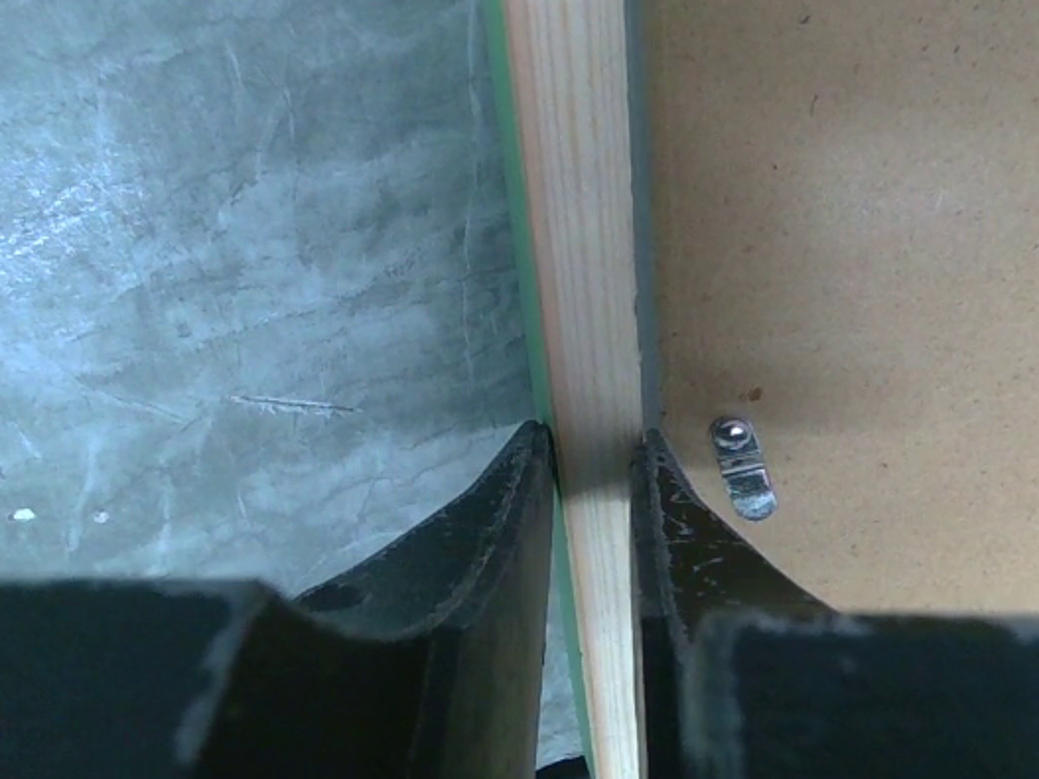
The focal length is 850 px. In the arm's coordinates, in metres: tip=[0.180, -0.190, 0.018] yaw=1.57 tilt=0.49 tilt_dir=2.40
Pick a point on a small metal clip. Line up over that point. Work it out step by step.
Small metal clip: at (736, 444)
Where the gripper would land: (597, 442)
Gap right in the image ≈ 0.033 m
Gap up in the image ≈ -0.017 m
Image right, in the arm's axes = (cos(yaw), sin(yaw)) = (cos(1.57), sin(1.57)) = (0.001, 1.000)
Image up, in the arm's axes = (-sin(yaw), cos(yaw)) = (-1.000, 0.001)
Move = gap right × image right + gap up × image up = 0.033 × (0.001, 1.000) + (-0.017) × (-1.000, 0.001) = (0.017, 0.033) m
Goal = tip + move = (0.180, -0.190) + (0.017, 0.033) = (0.197, -0.157) m
Length of the move = √(0.017² + 0.033²) = 0.037 m
Lined up already (within 0.02 m)? 0.037 ≥ 0.02, so no
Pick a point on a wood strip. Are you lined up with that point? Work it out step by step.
Wood strip: at (590, 139)
Where the gripper would land: (597, 442)
Gap right in the image ≈ -0.002 m
Gap up in the image ≈ 0.055 m
Image right, in the arm's axes = (cos(yaw), sin(yaw)) = (cos(1.57), sin(1.57)) = (0.001, 1.000)
Image up, in the arm's axes = (-sin(yaw), cos(yaw)) = (-1.000, 0.001)
Move = gap right × image right + gap up × image up = -0.002 × (0.001, 1.000) + 0.055 × (-1.000, 0.001) = (-0.055, -0.002) m
Goal = tip + move = (0.180, -0.190) + (-0.055, -0.002) = (0.125, -0.192) m
Length of the move = √((-0.055)² + (-0.002)²) = 0.055 m
Lined up (within 0.02 m)? 0.055 ≥ 0.02, so no
